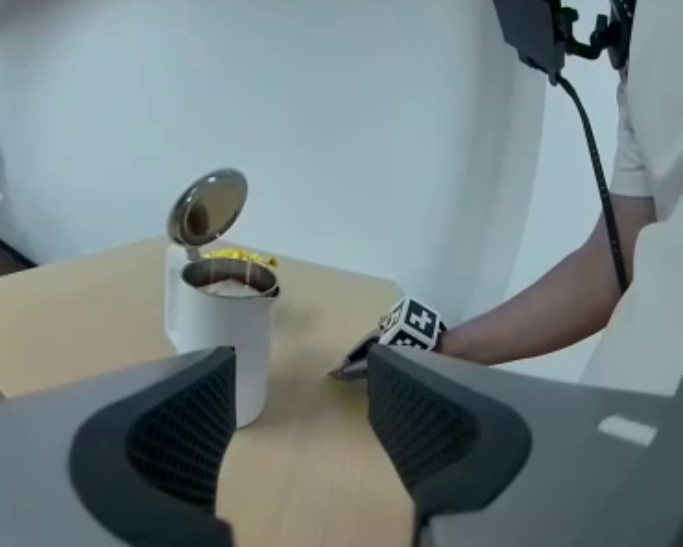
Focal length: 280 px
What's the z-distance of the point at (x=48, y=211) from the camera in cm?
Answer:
Around 141.3 centimetres
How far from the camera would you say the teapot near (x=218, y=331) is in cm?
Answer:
Around 31.4 centimetres
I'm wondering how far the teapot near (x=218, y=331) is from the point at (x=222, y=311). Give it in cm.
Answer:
Around 2.8 centimetres
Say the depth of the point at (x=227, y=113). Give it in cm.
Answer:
Around 102.2 centimetres
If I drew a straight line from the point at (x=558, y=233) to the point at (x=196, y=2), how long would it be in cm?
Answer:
Around 181.8 centimetres
